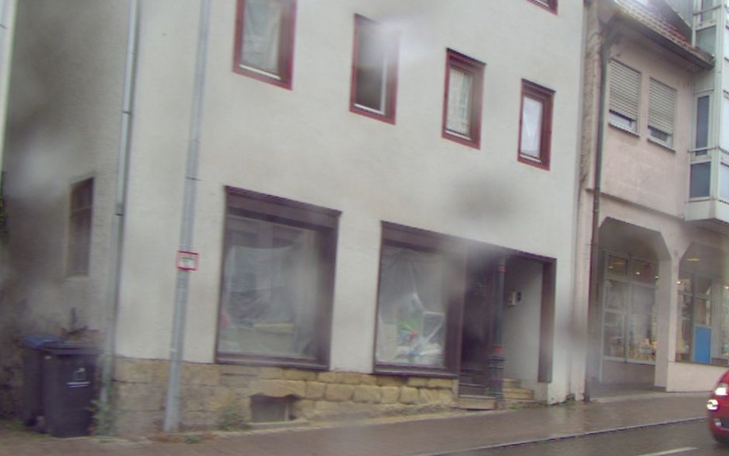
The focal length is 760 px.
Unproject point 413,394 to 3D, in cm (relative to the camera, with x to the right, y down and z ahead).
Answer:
(74, 245, 1167)

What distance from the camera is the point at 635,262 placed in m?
23.0

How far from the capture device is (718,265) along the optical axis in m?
22.1

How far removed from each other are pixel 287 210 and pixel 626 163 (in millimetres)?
8399

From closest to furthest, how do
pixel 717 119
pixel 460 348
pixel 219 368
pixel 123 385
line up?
pixel 123 385, pixel 219 368, pixel 460 348, pixel 717 119

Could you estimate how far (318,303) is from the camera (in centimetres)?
1074

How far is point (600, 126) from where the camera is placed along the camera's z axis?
50.4 feet

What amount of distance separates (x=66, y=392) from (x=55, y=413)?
0.26 m

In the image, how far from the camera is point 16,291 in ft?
38.0

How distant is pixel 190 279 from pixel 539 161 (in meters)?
7.46

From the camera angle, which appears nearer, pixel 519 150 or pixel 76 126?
pixel 76 126

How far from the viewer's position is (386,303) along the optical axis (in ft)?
39.1

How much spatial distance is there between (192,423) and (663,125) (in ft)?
40.4

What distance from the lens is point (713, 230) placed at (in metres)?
18.3

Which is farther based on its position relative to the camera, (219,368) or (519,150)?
(519,150)

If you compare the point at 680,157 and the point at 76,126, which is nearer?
the point at 76,126

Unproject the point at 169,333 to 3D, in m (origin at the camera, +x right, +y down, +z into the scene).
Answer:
(-2.28, 1.17, 8.65)

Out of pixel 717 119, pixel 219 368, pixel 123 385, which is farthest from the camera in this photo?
pixel 717 119

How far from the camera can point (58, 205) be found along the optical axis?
10390 mm

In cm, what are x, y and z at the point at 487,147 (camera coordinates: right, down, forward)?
(201, -127, 1316)

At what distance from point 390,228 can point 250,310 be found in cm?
261

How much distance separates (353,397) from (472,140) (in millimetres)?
4645

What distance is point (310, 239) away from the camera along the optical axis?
10927mm
